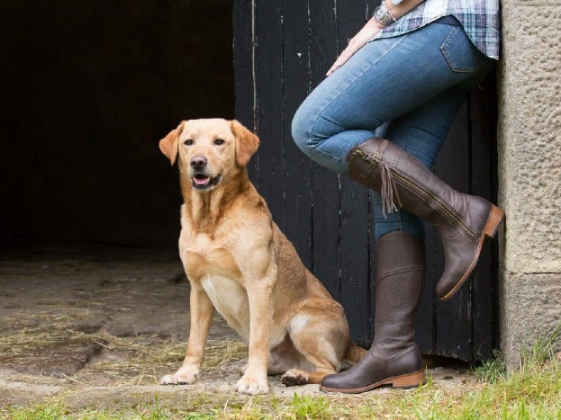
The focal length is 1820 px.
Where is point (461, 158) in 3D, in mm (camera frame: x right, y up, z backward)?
(810, 230, -8160)

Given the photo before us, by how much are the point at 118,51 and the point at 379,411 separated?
14.2 meters

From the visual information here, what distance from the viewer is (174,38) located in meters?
20.4

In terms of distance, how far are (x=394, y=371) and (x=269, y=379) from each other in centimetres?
94

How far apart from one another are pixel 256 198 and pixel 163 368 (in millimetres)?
1124

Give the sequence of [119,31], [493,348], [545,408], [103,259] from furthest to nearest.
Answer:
[119,31], [103,259], [493,348], [545,408]

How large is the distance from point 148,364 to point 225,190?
1.38 m

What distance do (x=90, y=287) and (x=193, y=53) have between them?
22.9ft

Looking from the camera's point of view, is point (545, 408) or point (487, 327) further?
point (487, 327)

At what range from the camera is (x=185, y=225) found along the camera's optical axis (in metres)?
7.94

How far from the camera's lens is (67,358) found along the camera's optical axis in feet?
29.6

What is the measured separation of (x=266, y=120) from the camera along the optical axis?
9516 mm

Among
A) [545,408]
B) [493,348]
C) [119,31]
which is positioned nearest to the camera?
[545,408]

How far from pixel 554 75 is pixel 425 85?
0.54 m

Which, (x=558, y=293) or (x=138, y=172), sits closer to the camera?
(x=558, y=293)

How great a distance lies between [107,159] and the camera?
2049 cm

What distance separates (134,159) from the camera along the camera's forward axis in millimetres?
20445

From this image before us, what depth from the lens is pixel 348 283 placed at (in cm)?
909

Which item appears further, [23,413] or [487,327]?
[487,327]

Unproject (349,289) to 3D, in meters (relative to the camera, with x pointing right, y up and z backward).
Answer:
(0.35, -0.39, -9.09)

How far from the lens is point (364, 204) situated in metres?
8.91

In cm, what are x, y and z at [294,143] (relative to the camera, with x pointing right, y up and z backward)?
(7, 34, -936)

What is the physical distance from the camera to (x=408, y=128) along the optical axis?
7.37 metres
